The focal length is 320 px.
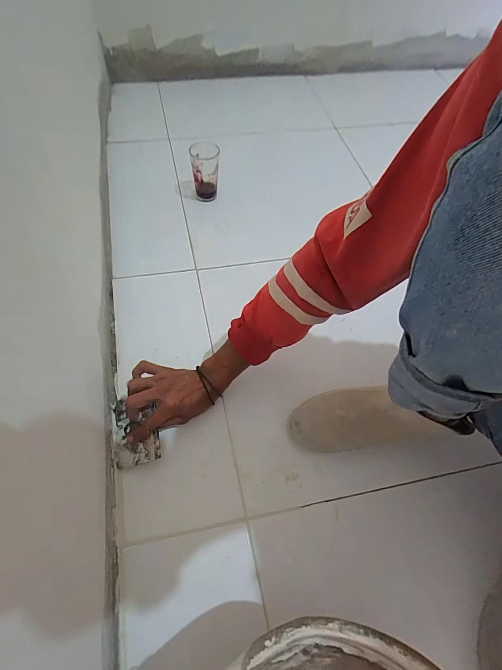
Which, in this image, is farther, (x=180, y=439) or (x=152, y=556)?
(x=180, y=439)

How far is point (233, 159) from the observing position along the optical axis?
42.22 inches

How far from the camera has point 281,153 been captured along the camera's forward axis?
1142mm

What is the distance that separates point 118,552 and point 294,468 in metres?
0.282

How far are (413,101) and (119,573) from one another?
1693 mm

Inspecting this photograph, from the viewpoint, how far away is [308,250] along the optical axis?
424 millimetres

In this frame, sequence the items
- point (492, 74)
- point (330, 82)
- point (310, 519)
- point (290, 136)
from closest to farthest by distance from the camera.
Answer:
1. point (492, 74)
2. point (310, 519)
3. point (290, 136)
4. point (330, 82)

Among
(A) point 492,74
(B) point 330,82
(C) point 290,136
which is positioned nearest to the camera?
(A) point 492,74

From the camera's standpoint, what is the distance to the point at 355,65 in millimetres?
1268

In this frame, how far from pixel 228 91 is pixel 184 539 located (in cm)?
136.0

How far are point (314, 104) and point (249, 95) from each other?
10.38 inches

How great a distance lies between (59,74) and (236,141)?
2.426 ft

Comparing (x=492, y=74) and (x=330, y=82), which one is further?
(x=330, y=82)

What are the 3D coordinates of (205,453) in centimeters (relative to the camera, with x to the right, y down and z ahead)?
(-7.3, 19.5, 48.1)

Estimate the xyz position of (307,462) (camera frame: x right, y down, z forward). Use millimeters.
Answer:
(90, 209, 486)

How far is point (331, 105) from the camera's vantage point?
1.259m

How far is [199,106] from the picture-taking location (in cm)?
121.9

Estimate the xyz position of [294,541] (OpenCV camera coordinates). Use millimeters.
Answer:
(64, 303, 423)

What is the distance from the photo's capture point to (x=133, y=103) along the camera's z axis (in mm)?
1163

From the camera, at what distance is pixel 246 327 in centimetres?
46.8

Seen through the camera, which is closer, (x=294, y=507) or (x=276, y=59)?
(x=294, y=507)

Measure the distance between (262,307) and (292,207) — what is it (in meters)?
0.980

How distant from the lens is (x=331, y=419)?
18.53 inches
